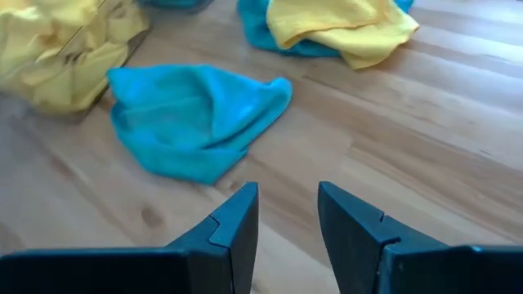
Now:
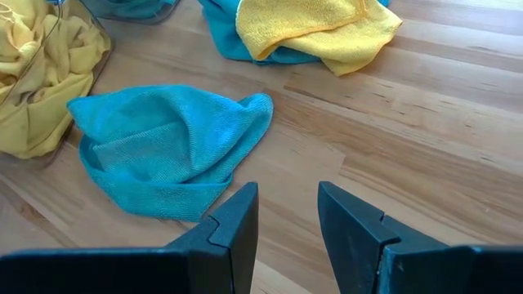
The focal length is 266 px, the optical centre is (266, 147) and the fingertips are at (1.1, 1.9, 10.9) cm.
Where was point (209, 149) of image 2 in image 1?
[230, 122]
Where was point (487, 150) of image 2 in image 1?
[487, 145]
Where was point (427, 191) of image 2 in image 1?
[427, 175]
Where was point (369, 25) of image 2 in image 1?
[388, 27]
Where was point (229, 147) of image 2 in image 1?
[248, 121]
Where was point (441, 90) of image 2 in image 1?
[450, 89]
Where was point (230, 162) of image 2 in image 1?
[248, 135]
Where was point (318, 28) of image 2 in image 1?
[341, 25]
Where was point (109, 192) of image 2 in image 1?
[133, 152]
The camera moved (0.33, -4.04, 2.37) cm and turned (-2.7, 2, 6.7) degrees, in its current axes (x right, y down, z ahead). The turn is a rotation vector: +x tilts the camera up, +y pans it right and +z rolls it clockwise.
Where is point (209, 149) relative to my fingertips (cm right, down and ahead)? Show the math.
In image 1: (230, 122)
Lens distortion: small
With the camera's turn undone = (230, 122) rotated by (2.7, -2, -6.7) degrees = (217, 114)
Shift in y = 114 - 149 = -35 px
Pixels from centre = 114 - 147 = -33 px
Depth = (focal length * move down - pixels from centre * move ahead) / shift = (266 * (-4.04) - (-33) * 2.37) / (-35) = (-1074.64 - (-78.21)) / (-35) = -996.43 / (-35) = 28.5 cm
Right of the camera = (x - centre x) * depth / focal length = (209 - 266) * 28.5 / 266 = -6.1 cm
Down from the camera = (y - centre y) * depth / focal length = (149 - 147) * 28.5 / 266 = 0.2 cm
Offset = (right, down, depth) - fingertips = (-6.1, 0.2, 28.5) - (1.1, 1.9, 10.9) = (-7.2, -1.7, 17.6) cm
Between the fingers? no
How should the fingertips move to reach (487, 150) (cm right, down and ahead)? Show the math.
In image 1: (487, 145)
Lens distortion: small
With the camera's turn undone = (487, 145) rotated by (2.7, -2, -6.7) degrees = (470, 108)
Shift in y = 108 - 150 = -42 px
Pixels from centre = 108 - 147 = -39 px
Depth = (focal length * move down - pixels from centre * move ahead) / shift = (266 * (-4.04) - (-39) * 2.37) / (-42) = (-1074.64 - (-92.43)) / (-42) = -982.21 / (-42) = 23.4 cm
Right of the camera ≈ 19.7 cm
Down from the camera ≈ 0.3 cm
Offset = (right, down, depth) - fingertips = (19.7, 0.3, 23.4) - (1.1, 1.9, 10.9) = (18.6, -1.6, 12.5) cm
Between the fingers? no
